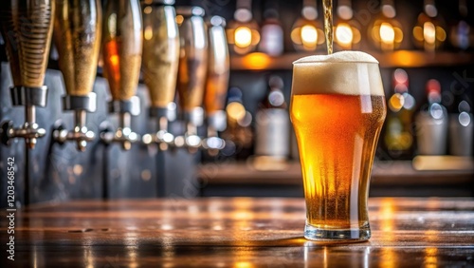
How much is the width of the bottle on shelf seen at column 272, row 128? I'd estimate 0.3 feet.
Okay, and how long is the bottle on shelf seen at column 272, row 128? Probably 0.8 feet.
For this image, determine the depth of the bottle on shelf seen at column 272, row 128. Approximately 11.1 feet.
